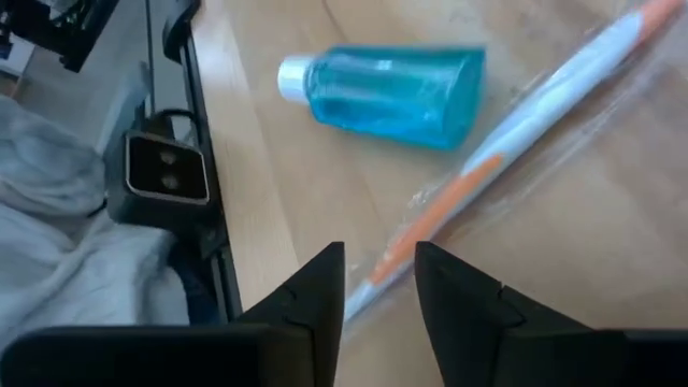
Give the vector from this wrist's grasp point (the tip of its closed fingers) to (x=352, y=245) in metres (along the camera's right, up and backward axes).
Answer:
(-0.008, -0.002, -0.033)

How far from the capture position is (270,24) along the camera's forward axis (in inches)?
8.64

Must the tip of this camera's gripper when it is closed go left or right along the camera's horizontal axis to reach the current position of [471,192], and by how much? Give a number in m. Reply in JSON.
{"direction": "right", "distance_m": 0.030}

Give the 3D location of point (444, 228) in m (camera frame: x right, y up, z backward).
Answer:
(0.034, -0.011, -0.119)

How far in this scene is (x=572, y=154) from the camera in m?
0.100

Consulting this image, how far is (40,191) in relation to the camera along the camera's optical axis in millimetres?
464

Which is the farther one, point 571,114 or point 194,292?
point 194,292

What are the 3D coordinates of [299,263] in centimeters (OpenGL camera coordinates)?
(-2.1, -3.1, -15.8)

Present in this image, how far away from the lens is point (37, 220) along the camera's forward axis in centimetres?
47.2

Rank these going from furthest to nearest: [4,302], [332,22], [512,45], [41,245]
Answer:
[41,245]
[4,302]
[332,22]
[512,45]

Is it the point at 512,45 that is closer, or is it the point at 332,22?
the point at 512,45

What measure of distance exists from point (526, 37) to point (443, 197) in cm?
6.0

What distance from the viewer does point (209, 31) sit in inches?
10.87

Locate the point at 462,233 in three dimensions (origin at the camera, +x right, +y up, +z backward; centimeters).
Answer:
(3.9, -1.3, -11.5)

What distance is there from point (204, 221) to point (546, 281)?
17.2 centimetres

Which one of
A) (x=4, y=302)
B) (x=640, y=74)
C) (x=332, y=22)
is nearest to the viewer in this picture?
(x=640, y=74)

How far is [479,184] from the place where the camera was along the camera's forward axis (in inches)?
4.36

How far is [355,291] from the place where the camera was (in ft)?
0.447

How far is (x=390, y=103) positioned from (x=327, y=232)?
61mm

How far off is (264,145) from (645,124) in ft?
0.532

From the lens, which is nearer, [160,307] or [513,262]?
[513,262]

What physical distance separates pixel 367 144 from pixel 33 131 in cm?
49.8

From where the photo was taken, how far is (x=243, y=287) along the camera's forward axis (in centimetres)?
17.9

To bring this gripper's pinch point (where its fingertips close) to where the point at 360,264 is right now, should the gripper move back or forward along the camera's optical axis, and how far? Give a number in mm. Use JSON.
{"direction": "forward", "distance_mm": 28}

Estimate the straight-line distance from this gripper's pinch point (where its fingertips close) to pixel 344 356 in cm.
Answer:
5.1

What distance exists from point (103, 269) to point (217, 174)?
0.382 metres

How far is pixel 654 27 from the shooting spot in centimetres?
9.3
